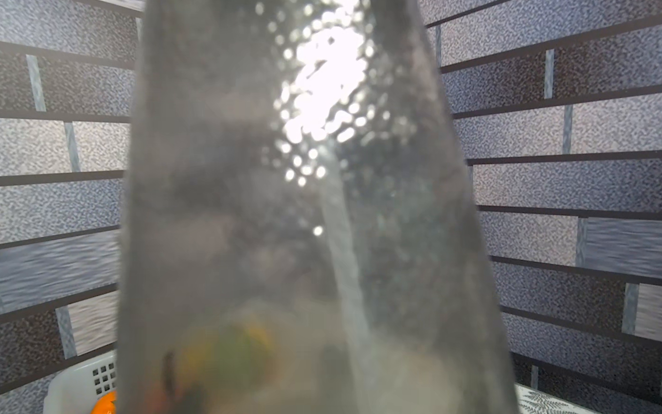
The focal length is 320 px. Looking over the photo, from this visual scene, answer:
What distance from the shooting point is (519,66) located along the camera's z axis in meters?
0.55

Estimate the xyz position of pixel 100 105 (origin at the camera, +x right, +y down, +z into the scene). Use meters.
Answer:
(-0.376, -0.154, 0.525)

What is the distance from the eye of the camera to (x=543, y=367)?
0.58 m

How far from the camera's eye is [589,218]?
1.687 feet

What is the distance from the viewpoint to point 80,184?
50.5 centimetres

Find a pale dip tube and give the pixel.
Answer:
(344, 255)

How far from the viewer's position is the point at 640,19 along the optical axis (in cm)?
45.3

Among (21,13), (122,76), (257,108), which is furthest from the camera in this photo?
(122,76)

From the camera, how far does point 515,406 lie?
0.07 m

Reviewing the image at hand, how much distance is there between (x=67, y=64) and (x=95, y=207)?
0.21m

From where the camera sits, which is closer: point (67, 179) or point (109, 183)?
point (67, 179)

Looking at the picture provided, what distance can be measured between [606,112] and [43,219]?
858mm

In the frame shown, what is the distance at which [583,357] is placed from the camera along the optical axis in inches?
21.13

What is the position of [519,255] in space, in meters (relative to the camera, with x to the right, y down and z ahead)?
(0.347, 0.084, 0.585)

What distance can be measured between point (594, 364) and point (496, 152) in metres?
0.37

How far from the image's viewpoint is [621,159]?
1.584 feet

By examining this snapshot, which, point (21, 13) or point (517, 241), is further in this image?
point (517, 241)

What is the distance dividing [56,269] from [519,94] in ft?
2.62
